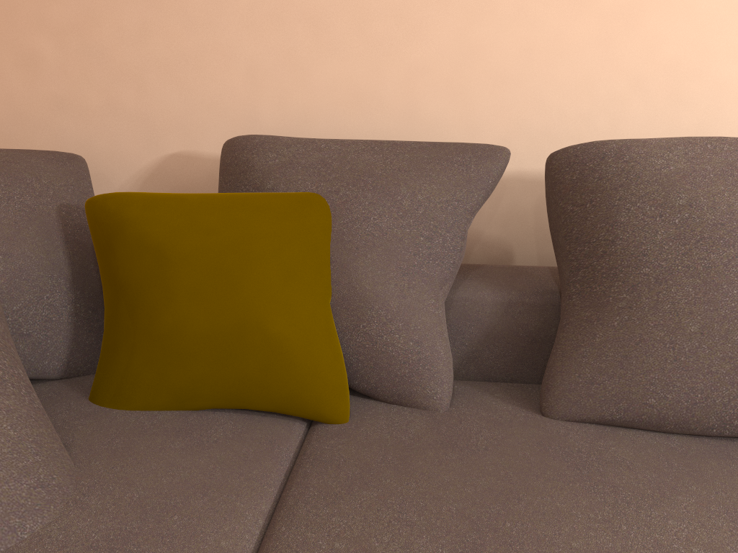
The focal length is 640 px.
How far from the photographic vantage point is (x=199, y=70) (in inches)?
73.8

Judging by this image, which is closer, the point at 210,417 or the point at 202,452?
the point at 202,452

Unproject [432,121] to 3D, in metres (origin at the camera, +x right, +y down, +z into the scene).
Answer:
(0.18, -0.45, 1.84)

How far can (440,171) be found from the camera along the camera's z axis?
1.48 meters

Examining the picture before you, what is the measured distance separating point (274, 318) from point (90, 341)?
52 centimetres

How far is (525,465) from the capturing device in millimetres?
1122

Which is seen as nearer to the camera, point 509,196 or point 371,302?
point 371,302

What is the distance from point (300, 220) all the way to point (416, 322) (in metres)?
0.34

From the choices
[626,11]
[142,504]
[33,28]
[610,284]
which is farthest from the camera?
[33,28]

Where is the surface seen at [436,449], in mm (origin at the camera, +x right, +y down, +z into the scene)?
(125, 322, 1189)

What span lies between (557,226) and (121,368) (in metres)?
0.98

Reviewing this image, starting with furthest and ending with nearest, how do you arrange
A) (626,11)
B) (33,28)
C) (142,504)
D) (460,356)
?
(33,28) > (626,11) > (460,356) > (142,504)

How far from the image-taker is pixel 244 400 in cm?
130

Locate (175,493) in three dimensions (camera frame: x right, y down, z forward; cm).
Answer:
(-32, 36, 104)

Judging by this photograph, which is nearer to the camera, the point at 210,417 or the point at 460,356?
the point at 210,417

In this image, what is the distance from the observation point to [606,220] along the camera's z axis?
1312 millimetres

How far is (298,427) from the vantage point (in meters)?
1.31

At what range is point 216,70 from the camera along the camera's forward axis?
1871 mm

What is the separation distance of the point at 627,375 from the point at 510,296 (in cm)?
34

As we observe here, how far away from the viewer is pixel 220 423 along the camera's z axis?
1.28 m

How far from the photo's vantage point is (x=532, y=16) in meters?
1.73

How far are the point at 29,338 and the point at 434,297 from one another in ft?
2.91

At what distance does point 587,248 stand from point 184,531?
37.0 inches
